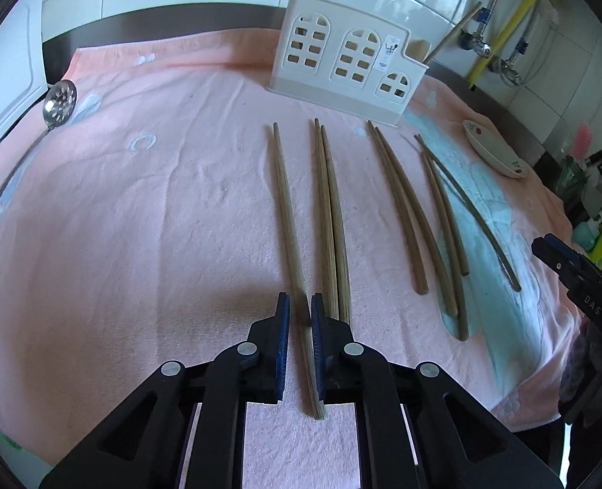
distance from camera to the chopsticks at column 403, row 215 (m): 0.195
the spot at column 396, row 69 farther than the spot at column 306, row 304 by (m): 0.099
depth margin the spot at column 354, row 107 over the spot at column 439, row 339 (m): 0.145
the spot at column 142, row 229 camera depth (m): 0.132
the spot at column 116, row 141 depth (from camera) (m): 0.167
